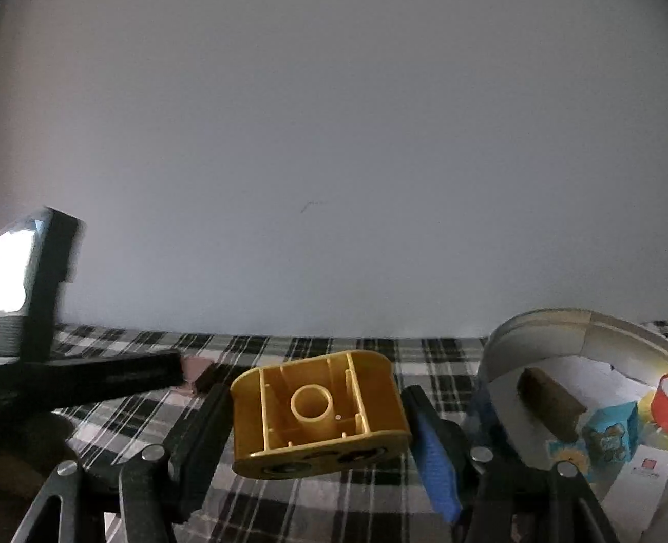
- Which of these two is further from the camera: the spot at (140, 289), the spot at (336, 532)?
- The spot at (140, 289) is the more distant one.
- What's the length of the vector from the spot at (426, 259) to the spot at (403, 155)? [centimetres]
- 10.5 cm
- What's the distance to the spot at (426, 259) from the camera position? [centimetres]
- 31.2 cm.
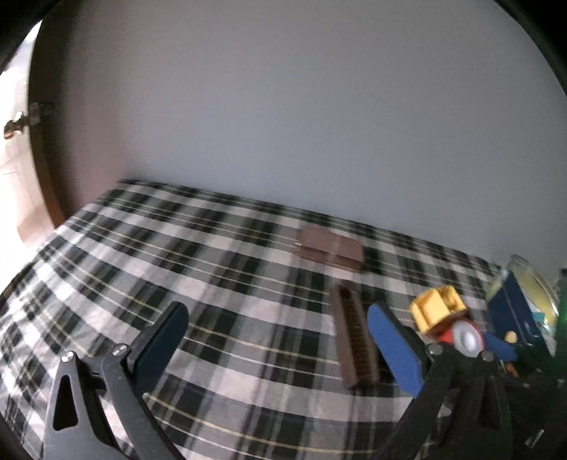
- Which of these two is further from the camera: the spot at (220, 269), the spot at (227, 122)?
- The spot at (227, 122) is the more distant one.
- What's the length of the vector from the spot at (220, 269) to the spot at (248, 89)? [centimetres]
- 22.9 cm
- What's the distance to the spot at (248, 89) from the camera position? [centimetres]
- 23.2 cm.
